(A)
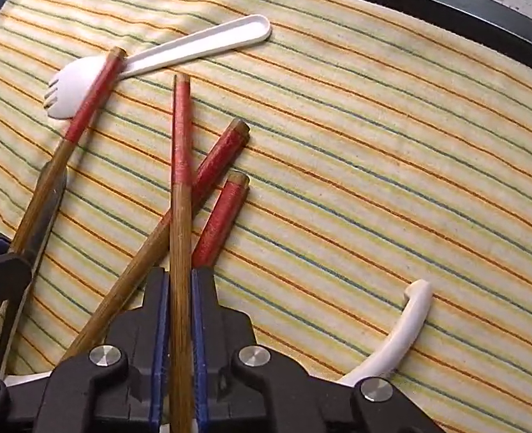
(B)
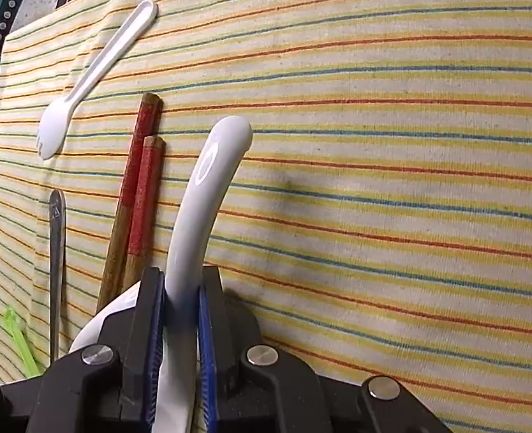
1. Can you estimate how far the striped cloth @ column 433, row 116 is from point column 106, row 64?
approximately 14.8 cm
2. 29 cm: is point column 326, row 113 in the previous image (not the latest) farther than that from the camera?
no
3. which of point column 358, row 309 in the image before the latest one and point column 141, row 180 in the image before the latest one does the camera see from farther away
point column 141, row 180 in the image before the latest one
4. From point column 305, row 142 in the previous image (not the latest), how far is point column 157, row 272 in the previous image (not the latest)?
approximately 6.8 cm
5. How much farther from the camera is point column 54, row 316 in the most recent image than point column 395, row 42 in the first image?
2.9 cm
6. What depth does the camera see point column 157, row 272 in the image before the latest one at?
approximately 11.6 cm
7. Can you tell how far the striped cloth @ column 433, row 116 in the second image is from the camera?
approximately 9.7 cm
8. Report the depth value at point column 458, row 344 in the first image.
approximately 11.7 cm
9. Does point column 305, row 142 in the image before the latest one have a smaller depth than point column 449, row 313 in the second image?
no
